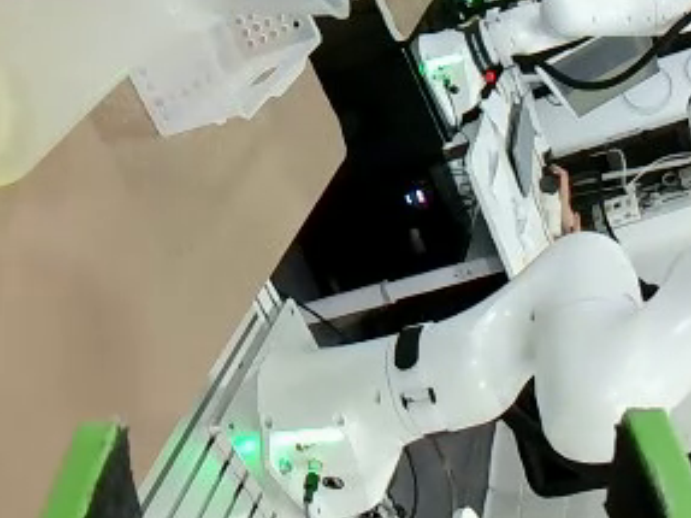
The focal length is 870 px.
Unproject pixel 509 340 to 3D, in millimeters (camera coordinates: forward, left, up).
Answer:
(794, -150, -76)

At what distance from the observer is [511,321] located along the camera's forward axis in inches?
31.40

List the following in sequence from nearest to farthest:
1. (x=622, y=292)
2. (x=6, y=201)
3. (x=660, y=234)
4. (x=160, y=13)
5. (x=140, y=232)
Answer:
(x=160, y=13), (x=6, y=201), (x=140, y=232), (x=622, y=292), (x=660, y=234)

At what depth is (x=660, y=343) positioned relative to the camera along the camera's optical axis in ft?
2.246

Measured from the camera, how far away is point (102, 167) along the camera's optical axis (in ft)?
1.813

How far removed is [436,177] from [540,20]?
113.2 centimetres

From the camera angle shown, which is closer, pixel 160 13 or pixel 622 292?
pixel 160 13

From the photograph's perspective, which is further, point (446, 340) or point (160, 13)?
point (446, 340)

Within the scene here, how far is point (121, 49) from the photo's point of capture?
389 mm

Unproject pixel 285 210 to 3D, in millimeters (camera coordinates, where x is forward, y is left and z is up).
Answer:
(778, 54, 43)

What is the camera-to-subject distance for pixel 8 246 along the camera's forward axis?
0.457 m

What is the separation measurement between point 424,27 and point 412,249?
98.0cm

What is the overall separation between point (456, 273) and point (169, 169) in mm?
1535

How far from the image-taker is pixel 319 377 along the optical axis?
87.0cm

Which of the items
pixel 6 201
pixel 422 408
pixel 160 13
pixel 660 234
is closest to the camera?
pixel 160 13

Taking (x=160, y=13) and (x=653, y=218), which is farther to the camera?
(x=653, y=218)

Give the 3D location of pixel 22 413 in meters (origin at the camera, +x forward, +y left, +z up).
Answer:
(0.435, 0.169, -0.082)

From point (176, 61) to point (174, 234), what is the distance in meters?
0.122

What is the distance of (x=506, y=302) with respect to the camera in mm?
811

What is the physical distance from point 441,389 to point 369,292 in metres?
1.379

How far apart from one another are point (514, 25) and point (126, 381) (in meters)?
1.465

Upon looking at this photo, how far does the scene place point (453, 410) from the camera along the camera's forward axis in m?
0.816

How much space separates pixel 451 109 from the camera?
6.172 feet
